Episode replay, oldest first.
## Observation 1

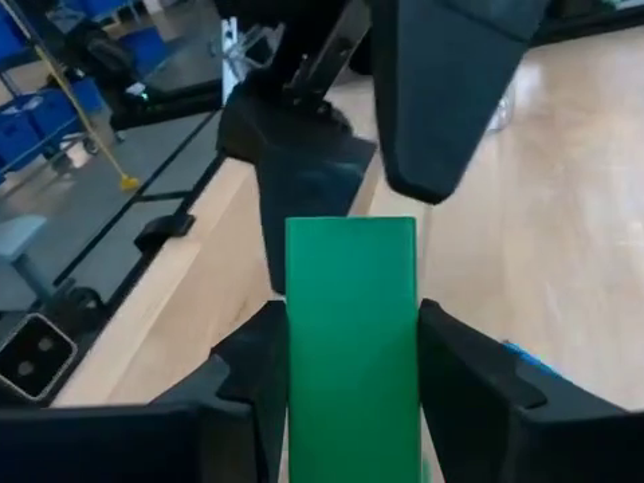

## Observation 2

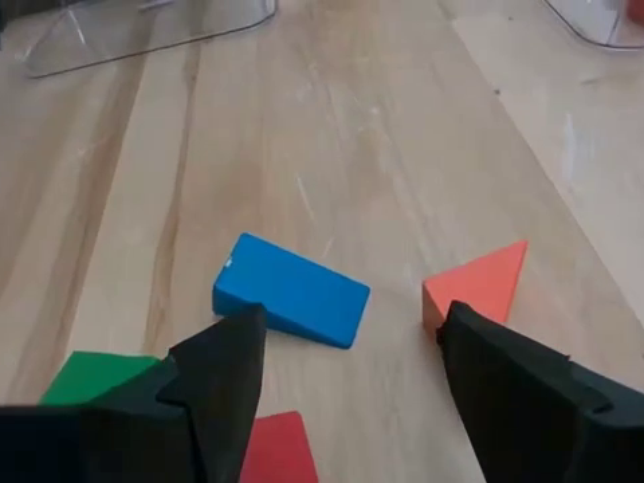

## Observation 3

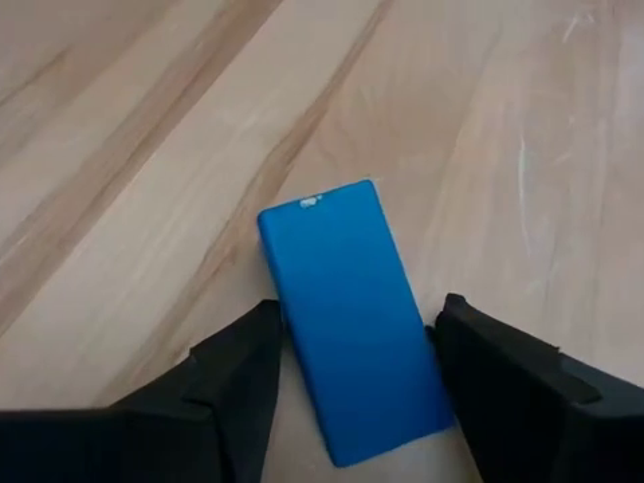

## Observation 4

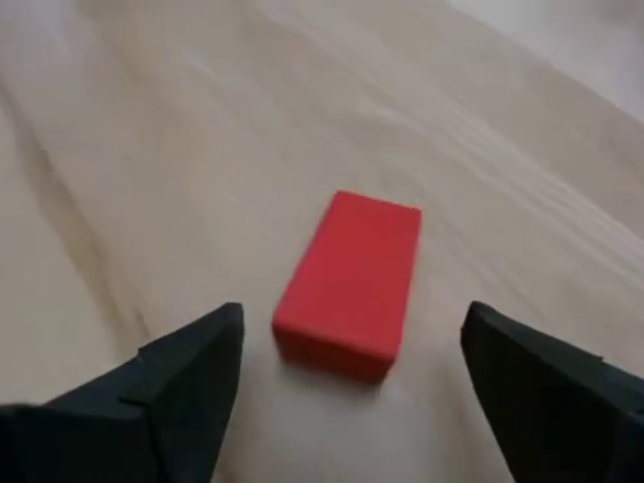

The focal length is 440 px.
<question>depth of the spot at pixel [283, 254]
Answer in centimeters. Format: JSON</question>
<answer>{"estimate_cm": 13.8}</answer>
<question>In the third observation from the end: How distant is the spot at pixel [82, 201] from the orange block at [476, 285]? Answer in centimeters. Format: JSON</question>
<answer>{"estimate_cm": 22.6}</answer>
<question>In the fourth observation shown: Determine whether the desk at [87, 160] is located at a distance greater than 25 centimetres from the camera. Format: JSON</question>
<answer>{"estimate": false}</answer>
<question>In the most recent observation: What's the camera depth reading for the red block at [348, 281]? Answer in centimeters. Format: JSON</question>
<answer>{"estimate_cm": 11.2}</answer>
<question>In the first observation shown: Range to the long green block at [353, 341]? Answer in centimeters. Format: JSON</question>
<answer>{"estimate_cm": 9.5}</answer>
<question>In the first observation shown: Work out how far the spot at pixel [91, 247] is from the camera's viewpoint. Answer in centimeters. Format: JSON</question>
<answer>{"estimate_cm": 218.7}</answer>
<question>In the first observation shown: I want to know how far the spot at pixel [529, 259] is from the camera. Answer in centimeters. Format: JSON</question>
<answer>{"estimate_cm": 25.3}</answer>
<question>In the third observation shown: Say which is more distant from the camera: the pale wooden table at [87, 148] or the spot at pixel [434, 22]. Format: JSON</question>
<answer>{"estimate": "spot at pixel [434, 22]"}</answer>
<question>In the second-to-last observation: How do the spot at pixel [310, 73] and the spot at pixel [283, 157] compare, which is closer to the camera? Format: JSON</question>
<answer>{"estimate": "spot at pixel [283, 157]"}</answer>
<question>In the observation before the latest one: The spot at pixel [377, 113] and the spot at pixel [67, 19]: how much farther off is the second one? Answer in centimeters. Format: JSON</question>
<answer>{"estimate_cm": 3.6}</answer>
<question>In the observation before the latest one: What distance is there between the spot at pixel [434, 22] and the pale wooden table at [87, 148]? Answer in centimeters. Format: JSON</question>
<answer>{"estimate_cm": 14.1}</answer>
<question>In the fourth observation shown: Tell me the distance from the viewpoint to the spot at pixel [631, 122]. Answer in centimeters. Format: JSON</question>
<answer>{"estimate_cm": 16.9}</answer>
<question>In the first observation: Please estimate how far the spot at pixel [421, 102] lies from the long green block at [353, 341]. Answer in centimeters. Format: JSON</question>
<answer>{"estimate_cm": 5.1}</answer>
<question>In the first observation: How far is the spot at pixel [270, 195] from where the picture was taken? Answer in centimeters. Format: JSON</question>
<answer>{"estimate_cm": 14.7}</answer>
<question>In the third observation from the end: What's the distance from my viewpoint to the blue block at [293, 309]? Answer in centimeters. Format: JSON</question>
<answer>{"estimate_cm": 17.2}</answer>
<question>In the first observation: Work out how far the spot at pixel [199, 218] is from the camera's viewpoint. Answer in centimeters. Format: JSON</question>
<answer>{"estimate_cm": 40.4}</answer>
